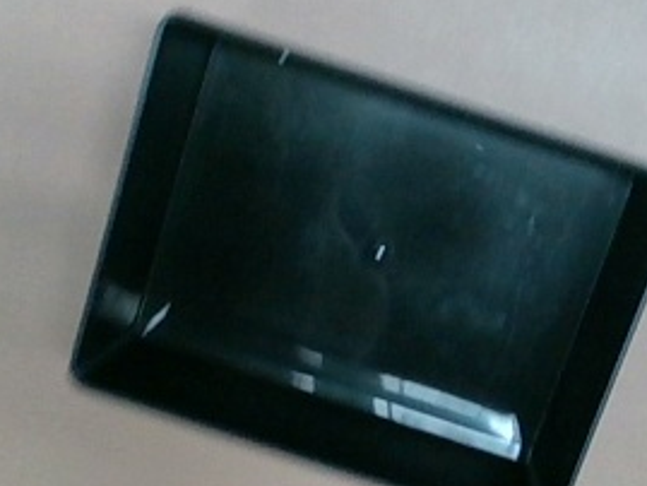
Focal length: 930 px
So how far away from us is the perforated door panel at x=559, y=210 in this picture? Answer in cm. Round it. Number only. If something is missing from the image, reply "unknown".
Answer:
unknown
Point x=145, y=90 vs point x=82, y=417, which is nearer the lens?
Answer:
point x=145, y=90
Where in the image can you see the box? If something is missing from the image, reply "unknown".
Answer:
x=374, y=268
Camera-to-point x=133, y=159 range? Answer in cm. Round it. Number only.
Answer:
59
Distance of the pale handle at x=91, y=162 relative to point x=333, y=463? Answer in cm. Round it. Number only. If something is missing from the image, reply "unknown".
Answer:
unknown
